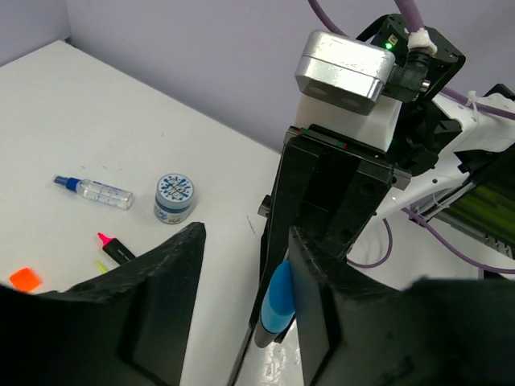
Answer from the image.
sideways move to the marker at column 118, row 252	Left by 217 mm
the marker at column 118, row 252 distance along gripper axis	165 mm
